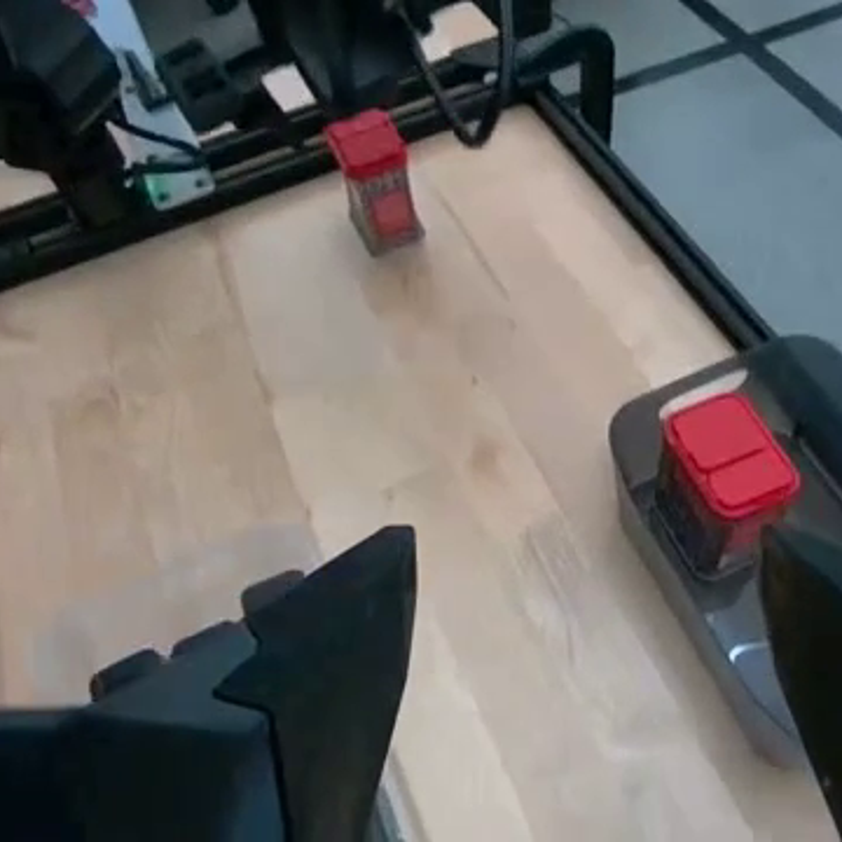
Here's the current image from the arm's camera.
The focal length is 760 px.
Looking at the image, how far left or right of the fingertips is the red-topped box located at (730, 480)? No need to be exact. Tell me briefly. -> Something like 9cm to the right.
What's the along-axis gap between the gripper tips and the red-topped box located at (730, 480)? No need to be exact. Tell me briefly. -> 24cm more.
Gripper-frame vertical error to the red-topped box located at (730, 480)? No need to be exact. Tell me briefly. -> The gripper should go 10cm down.
